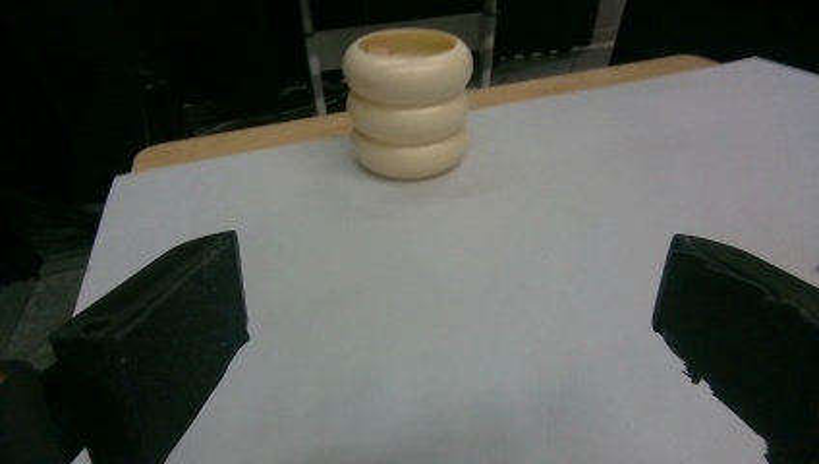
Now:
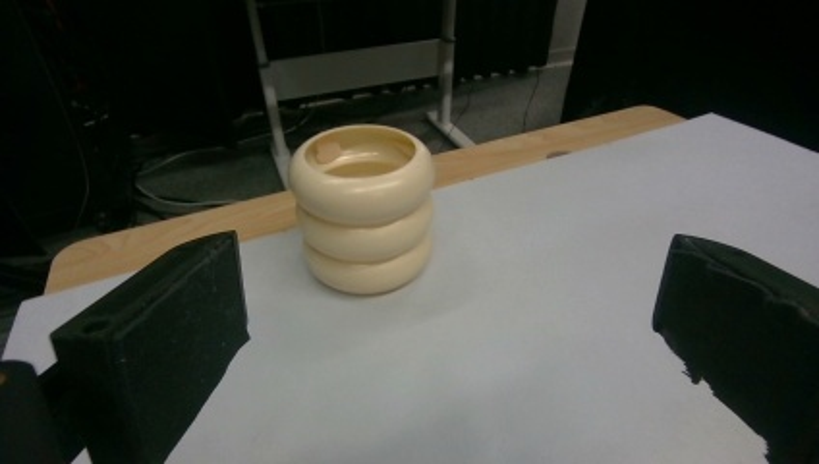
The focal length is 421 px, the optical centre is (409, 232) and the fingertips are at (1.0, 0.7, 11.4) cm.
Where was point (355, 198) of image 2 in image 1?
[401, 78]
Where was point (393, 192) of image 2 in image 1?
[434, 74]
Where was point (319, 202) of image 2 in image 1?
[369, 81]
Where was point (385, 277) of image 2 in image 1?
[423, 162]
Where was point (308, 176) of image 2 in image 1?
[360, 60]
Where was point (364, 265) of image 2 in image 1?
[404, 148]
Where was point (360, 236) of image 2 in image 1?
[402, 117]
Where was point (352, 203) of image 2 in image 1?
[398, 83]
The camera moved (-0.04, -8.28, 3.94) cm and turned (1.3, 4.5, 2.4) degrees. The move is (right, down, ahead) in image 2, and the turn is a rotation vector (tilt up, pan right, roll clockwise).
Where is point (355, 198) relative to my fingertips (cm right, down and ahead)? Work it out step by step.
In image 1: (401, 78)
Lens distortion: small
Corrected for the turn = (401, 78) rotated by (-1.3, -4.5, -2.4) degrees = (362, 89)
Disparity in y = 89 − 198 = -109 px
Pixels from centre = 89 − 232 = -143 px
Depth = (focal length × move down − pixels from centre × move ahead) / disparity = (421 × (-8.28) − (-143) × 3.94) / (-109) = (-3485.88 − (-563.42)) / (-109) = -2922.46 / (-109) = 26.8 cm
Right of the camera = (x − centre x) × depth / focal length = (355 − 409) × 26.8 / 421 = -3.4 cm
Down from the camera = (y − centre y) × depth / focal length = (198 − 232) × 26.8 / 421 = -2.2 cm
Offset = (right, down, depth) − fingertips = (-3.4, -2.2, 26.8) − (1.0, 0.7, 11.4) = (-4.4, -2.9, 15.4) cm
Between the fingers? no
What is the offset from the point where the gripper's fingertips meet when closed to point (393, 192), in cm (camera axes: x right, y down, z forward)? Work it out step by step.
In image 1: (434, 74)
Lens distortion: small
Corrected for the turn = (434, 74) rotated by (-1.3, -4.5, -2.4) degrees = (394, 85)
Disparity in y = 85 − 192 = -107 px
Pixels from centre = 85 − 232 = -147 px
Depth = (focal length × move down − pixels from centre × move ahead) / disparity = (421 × (-8.28) − (-147) × 3.94) / (-107) = (-3485.88 − (-579.18)) / (-107) = -2906.7 / (-107) = 27.2 cm
Right of the camera = (x − centre x) × depth / focal length = (393 − 409) × 27.2 / 421 = -1.0 cm
Down from the camera = (y − centre y) × depth / focal length = (192 − 232) × 27.2 / 421 = -2.6 cm
Offset = (right, down, depth) − fingertips = (-1.0, -2.6, 27.2) − (1.0, 0.7, 11.4) = (-2.0, -3.3, 15.8) cm
Between the fingers? no
